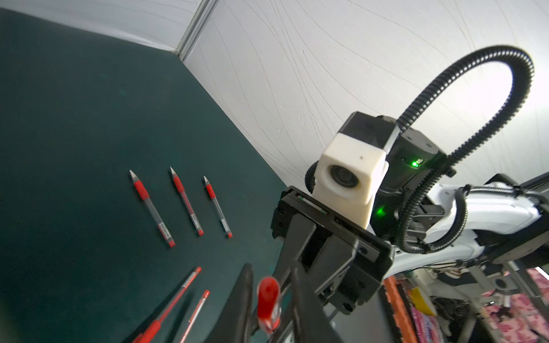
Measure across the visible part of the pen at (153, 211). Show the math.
Real size ≈ 13.6 cm
Endpoints: (130, 170), (173, 246)
Size in pixels = √((173 - 130)² + (246 - 170)²) = 87 px
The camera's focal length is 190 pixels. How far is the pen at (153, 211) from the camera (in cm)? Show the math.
Distance from the camera = focal length · real size / size in pixels = 190 · 13.6 / 87 = 29.7 cm
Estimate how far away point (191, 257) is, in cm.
30.8
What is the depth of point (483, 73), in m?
0.486
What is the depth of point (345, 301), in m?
0.156
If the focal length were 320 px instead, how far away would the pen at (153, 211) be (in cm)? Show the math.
Distance from the camera = focal length · real size / size in pixels = 320 · 13.6 / 87 = 50.0 cm
